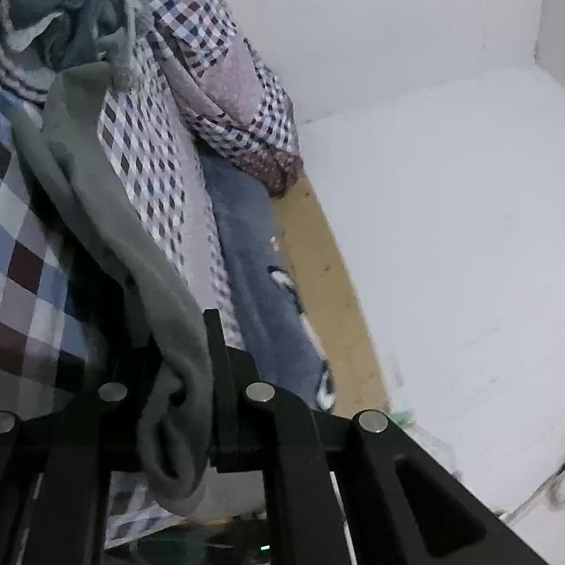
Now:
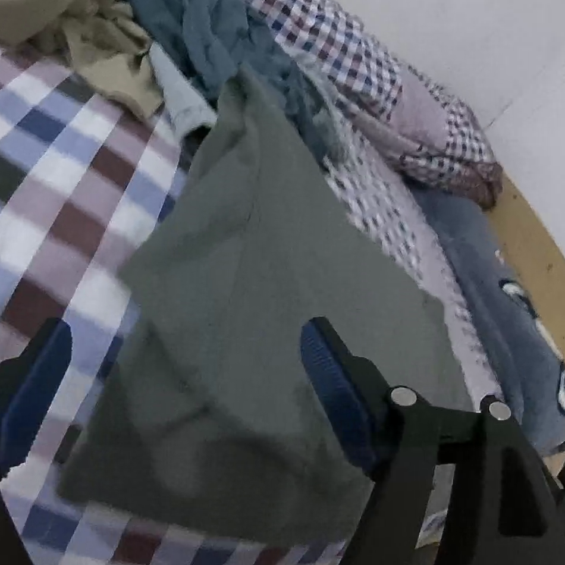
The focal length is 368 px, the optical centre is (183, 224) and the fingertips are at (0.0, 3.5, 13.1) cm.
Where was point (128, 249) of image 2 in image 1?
out of view
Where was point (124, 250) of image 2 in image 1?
out of view
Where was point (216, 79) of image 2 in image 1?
out of view
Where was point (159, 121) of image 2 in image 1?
out of view
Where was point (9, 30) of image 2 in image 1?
out of view
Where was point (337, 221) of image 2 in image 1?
[73, 143]
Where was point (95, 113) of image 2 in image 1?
out of view
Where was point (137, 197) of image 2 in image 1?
out of view
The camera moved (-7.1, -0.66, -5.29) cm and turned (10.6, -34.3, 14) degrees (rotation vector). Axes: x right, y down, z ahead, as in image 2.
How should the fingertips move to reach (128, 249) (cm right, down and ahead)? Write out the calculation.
In image 1: out of view, so can't triangulate
Depth: about 18.5 cm
Right of the camera = (x - centre x) * depth / focal length = (128 - 183) * 18.5 / 368 = -2.8 cm
Down from the camera = (y - centre y) * depth / focal length = (249 - 224) * 18.5 / 368 = 1.3 cm
From the fingertips = (right, down, depth) - fingertips = (-2.8, 1.3, 18.5) - (0.0, 3.5, 13.1) = (-2.8, -2.2, 5.4) cm
Would the fingertips close on that exact spot? no
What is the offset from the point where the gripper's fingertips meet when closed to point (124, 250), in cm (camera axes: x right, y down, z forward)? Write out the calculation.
In image 1: out of view, so can't triangulate
Depth: about 18.3 cm
Right of the camera = (x - centre x) * depth / focal length = (124 - 183) * 18.3 / 368 = -2.9 cm
Down from the camera = (y - centre y) * depth / focal length = (250 - 224) * 18.3 / 368 = 1.3 cm
From the fingertips = (right, down, depth) - fingertips = (-2.9, 1.3, 18.3) - (0.0, 3.5, 13.1) = (-2.9, -2.2, 5.2) cm
Would the fingertips close on that exact spot? no
